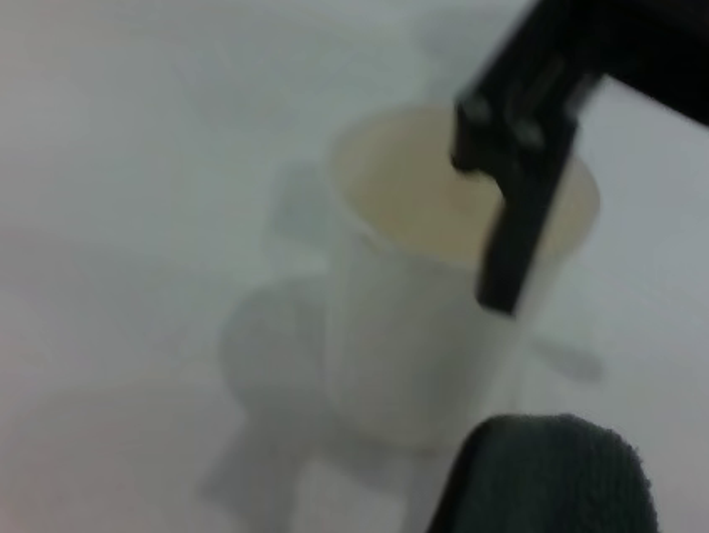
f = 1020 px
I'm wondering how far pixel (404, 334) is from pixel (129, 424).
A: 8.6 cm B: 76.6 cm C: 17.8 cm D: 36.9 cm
A: 8.6 cm
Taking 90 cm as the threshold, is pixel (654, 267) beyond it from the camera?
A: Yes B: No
B: No
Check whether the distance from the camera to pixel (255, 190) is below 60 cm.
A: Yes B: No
A: Yes
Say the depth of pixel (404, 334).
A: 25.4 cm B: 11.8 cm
A: 25.4 cm
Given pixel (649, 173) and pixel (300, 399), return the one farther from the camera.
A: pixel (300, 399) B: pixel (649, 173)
B: pixel (649, 173)
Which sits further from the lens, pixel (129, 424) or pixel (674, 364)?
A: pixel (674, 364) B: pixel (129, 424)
A: pixel (674, 364)
